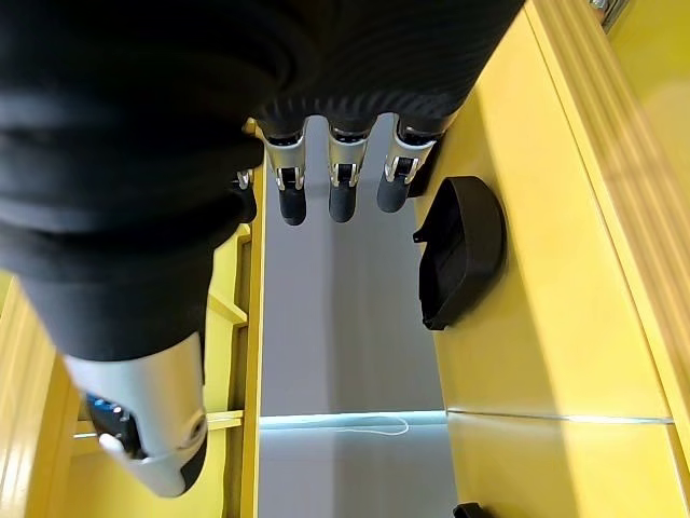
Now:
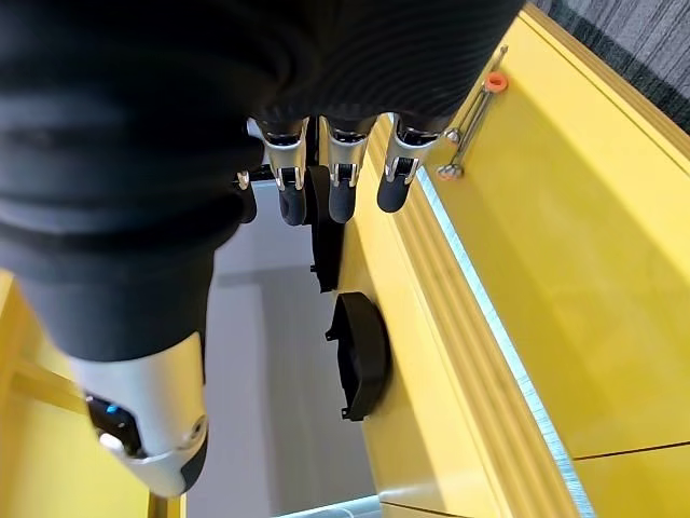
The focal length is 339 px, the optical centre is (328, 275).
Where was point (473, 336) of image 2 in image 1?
[656, 205]
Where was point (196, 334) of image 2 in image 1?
on the gripper
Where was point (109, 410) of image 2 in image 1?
on the gripper
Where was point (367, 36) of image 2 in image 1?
on the gripper
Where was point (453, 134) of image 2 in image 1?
[598, 2]
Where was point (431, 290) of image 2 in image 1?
[602, 148]
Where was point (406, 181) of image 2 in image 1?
on the gripper
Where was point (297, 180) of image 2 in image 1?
on the gripper
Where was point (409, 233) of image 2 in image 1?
[574, 78]
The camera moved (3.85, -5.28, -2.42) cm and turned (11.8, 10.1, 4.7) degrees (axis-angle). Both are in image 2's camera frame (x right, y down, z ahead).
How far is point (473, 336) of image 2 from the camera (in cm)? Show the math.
In image 1: (656, 205)
Lens distortion: small
Corrected for the turn = (656, 205) rotated by (-11.8, -10.1, -4.7) degrees = (547, 260)
Parallax in y = 260 - 336 = -76 px
Pixels from centre = 260 - 275 = -15 px
Depth = (focal length * move down - pixels from centre * move ahead) / parallax = (339 * (-5.28) - (-15) * (-2.42)) / (-76) = (-1789.92 - 36.3) / (-76) = -1826.22 / (-76) = 24.0 cm
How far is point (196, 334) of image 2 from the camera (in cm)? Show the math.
In image 1: it moves with the camera, so can't triangulate
Depth ~ 7.2 cm
